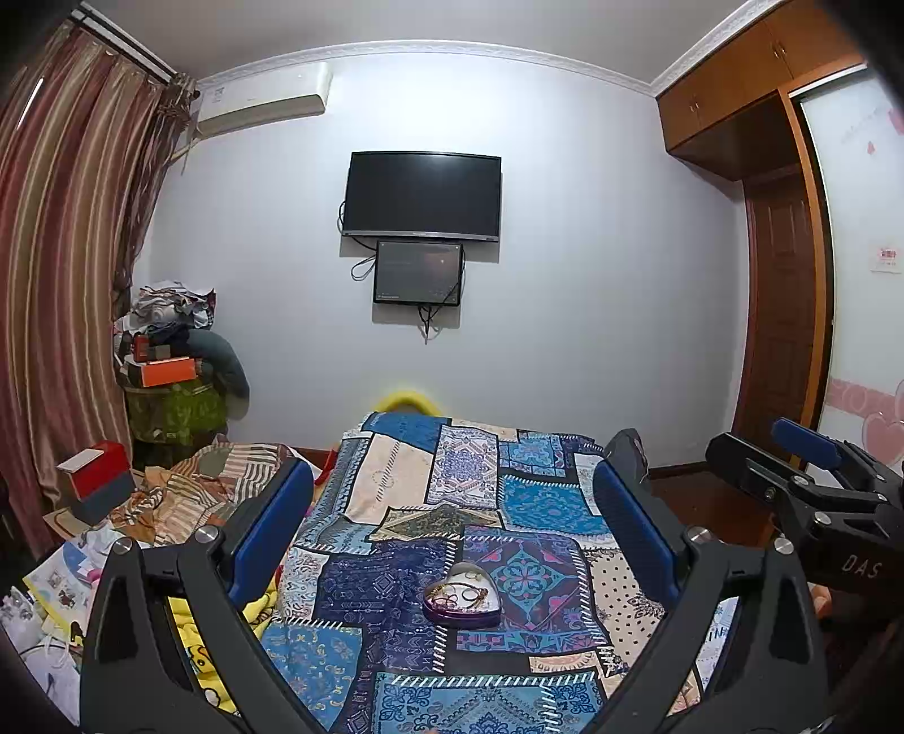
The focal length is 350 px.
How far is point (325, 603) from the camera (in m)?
0.38
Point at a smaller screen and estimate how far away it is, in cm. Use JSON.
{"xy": [418, 272], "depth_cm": 151.9}
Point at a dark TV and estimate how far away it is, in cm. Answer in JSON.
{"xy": [422, 195], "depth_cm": 146.9}
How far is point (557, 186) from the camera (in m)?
1.56
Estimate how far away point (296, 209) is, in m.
1.51
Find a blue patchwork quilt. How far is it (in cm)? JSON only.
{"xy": [469, 497], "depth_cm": 77.1}
